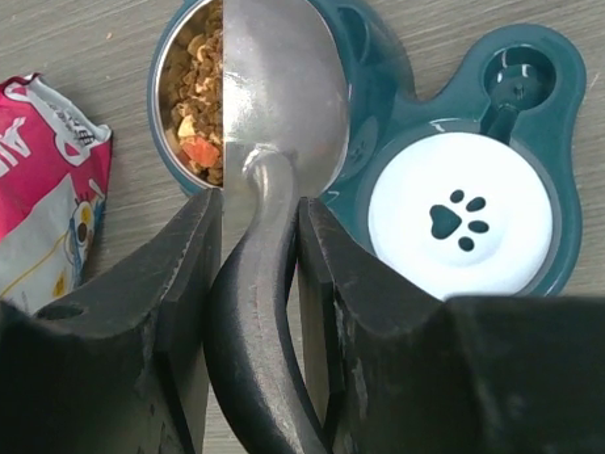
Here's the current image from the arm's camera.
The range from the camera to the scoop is 164 mm.
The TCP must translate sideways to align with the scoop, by 8 mm to the right.
